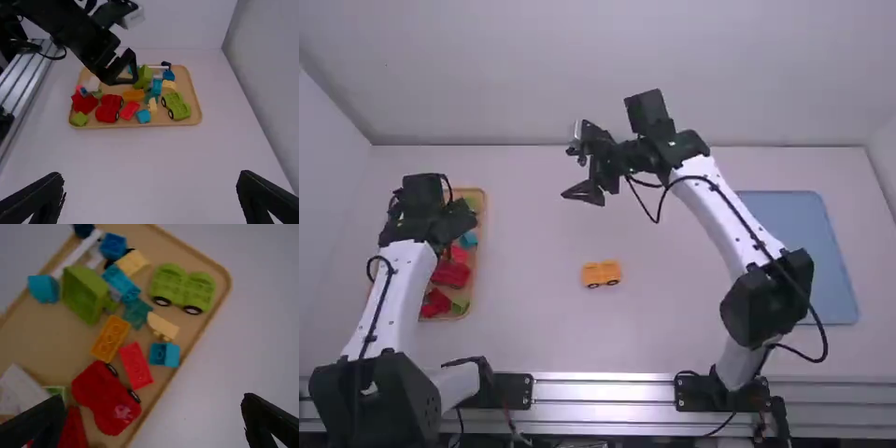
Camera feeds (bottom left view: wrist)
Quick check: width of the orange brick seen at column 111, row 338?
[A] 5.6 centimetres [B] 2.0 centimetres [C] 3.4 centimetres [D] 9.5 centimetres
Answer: C
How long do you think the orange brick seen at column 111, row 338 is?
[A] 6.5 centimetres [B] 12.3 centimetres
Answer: A
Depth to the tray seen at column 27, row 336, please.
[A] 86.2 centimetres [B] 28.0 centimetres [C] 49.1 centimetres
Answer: B
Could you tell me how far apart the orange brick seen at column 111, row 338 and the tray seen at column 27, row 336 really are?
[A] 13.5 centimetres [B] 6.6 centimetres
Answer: A
